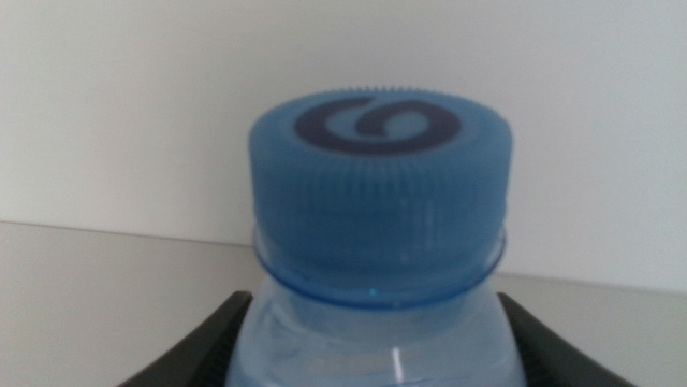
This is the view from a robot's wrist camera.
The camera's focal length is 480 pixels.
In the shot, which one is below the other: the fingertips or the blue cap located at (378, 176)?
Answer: the fingertips
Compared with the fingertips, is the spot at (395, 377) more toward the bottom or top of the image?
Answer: bottom
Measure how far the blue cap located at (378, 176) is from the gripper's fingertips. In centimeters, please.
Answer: 22.9 cm
